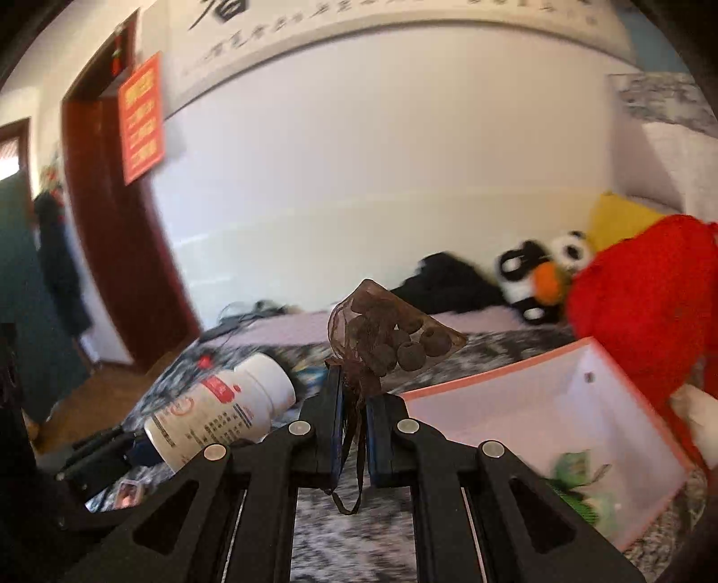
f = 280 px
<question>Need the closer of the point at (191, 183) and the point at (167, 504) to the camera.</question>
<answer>point at (167, 504)</answer>
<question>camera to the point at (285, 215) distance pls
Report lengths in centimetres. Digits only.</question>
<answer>83</answer>
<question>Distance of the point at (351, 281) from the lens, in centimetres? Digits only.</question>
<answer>89</answer>
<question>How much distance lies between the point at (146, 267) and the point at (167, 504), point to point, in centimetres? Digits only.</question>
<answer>145</answer>
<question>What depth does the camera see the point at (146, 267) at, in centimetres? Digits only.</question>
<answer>109</answer>
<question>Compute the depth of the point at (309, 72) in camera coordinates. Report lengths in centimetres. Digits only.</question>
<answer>60</answer>
